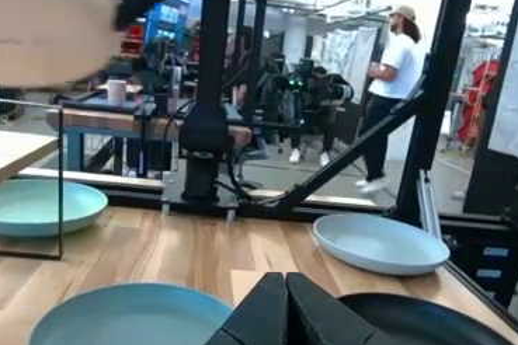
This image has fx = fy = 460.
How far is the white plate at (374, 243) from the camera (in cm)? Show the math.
True size: about 19.4 cm
Edge pixels: (314, 230), (447, 260)
Size in pixels = sqrt((447 - 314)^2 + (260 - 230)^2) = 136 px
Depth = focal length * true size / size in pixels = 460 * 19.4 / 136 = 65.6 cm
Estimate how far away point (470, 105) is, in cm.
426.2
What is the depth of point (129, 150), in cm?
194.0
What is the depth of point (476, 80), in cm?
423.9
